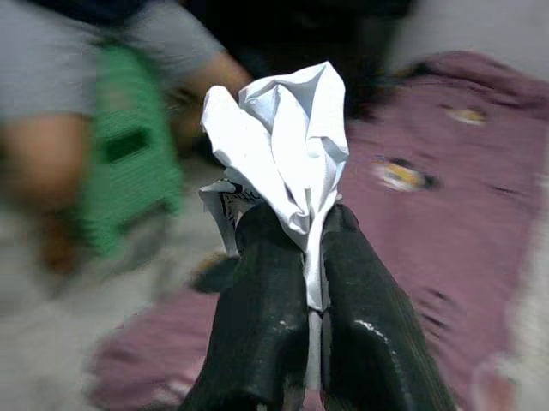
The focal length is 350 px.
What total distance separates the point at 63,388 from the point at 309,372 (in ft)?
3.116

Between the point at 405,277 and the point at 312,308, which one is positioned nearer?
the point at 312,308

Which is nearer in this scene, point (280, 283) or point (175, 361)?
point (280, 283)

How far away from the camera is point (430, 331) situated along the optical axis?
426 mm

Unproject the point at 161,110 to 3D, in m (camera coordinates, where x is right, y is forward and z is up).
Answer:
(-0.323, 1.003, 0.264)

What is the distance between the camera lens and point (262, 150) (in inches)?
3.35

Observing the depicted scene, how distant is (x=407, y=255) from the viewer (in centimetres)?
52.7

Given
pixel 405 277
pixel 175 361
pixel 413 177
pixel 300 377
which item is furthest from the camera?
pixel 413 177

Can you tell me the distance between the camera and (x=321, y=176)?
8.2 cm

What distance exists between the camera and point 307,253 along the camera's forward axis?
70mm

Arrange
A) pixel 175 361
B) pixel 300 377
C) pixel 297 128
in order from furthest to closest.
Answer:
pixel 175 361
pixel 297 128
pixel 300 377

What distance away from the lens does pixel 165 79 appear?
0.938 metres

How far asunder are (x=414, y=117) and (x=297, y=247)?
977 millimetres

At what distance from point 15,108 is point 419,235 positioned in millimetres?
768

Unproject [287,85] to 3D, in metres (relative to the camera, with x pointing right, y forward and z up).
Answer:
(0.004, 0.101, 0.034)

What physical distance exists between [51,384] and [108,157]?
0.547 m

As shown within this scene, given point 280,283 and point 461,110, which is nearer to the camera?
point 280,283

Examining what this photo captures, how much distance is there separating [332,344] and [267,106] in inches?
2.56

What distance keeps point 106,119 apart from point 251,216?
924 millimetres

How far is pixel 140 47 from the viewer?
88.0 cm

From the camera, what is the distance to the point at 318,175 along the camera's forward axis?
0.081 m

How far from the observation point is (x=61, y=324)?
0.863 meters

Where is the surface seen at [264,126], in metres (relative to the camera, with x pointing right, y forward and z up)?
(-0.003, 0.095, 0.021)
